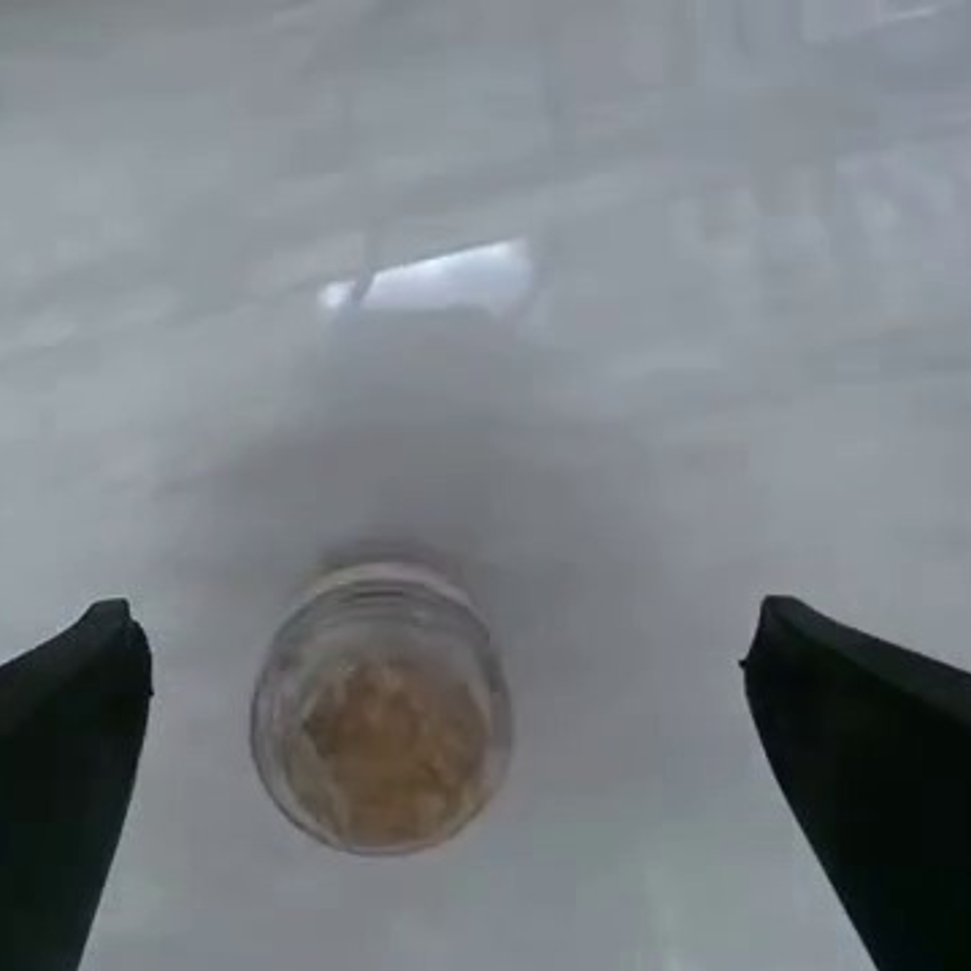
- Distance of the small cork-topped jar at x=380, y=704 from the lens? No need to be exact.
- 5 inches
